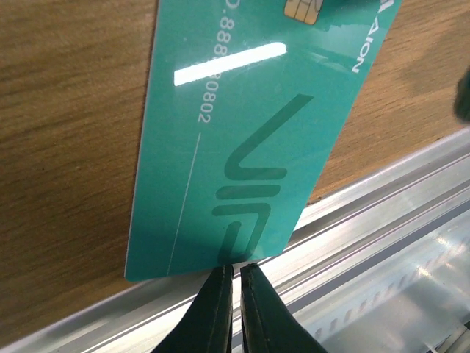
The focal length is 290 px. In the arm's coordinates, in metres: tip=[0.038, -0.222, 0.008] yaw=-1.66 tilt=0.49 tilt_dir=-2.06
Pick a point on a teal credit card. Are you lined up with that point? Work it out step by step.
Teal credit card: pixel (255, 86)
Where the gripper would land: (232, 275)
Error right in the image ≈ 0.006 m
Error up in the image ≈ 0.064 m
Image right, in the arm's axes = (cos(yaw), sin(yaw)) = (cos(-1.66), sin(-1.66)) = (-0.089, -0.996)
Image up, in the arm's axes = (-sin(yaw), cos(yaw)) = (0.996, -0.089)
Move = error right × image right + error up × image up = 0.006 × (-0.089, -0.996) + 0.064 × (0.996, -0.089) = (0.063, -0.012) m
New position = tip + move = (0.038, -0.222) + (0.063, -0.012) = (0.101, -0.234) m
Distance to move = √(0.063² + (-0.012)²) = 0.064 m
Lined up (within 0.02 m)? 0.064 ≥ 0.02, so no
